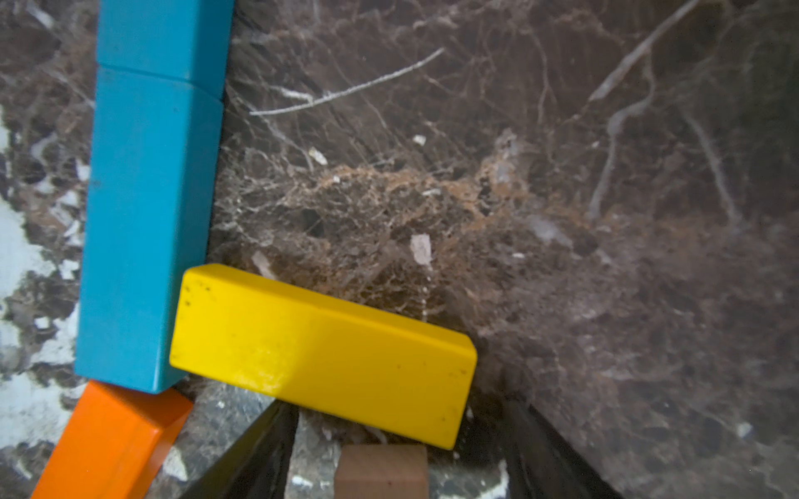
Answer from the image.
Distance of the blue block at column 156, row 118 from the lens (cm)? 8.0 cm.
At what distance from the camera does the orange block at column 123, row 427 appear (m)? 0.090 m.
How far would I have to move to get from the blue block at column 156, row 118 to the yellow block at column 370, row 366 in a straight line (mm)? 90 mm.
